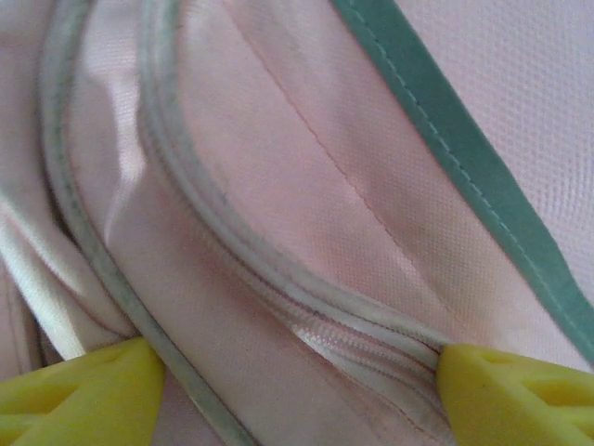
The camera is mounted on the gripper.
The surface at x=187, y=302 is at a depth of 4 inches.
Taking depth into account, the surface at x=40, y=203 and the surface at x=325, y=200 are 3 inches apart.
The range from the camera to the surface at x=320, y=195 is 4 inches.
